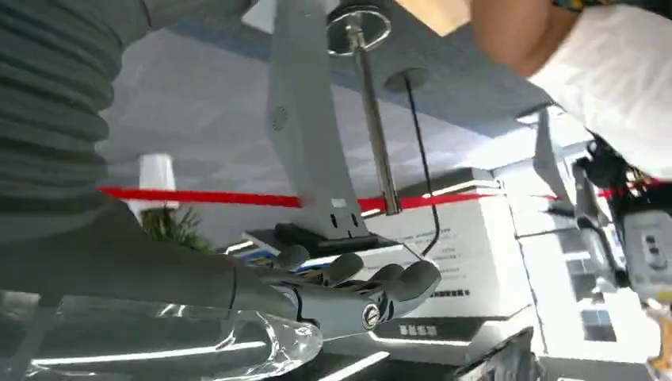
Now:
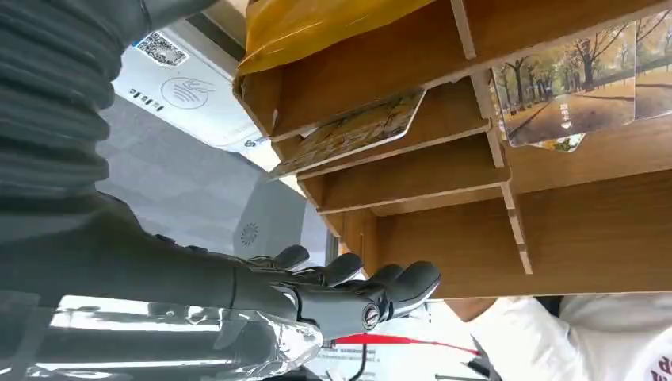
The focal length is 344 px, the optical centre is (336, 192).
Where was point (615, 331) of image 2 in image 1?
out of view
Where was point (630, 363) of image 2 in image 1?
out of view
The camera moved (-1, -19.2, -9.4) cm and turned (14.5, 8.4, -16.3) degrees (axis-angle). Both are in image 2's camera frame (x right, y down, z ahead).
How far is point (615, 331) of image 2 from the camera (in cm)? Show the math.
In image 1: out of view, so can't triangulate
Depth by eye: about 59.3 cm
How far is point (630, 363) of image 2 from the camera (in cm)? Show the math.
In image 1: out of view, so can't triangulate
Depth by eye: about 56.8 cm
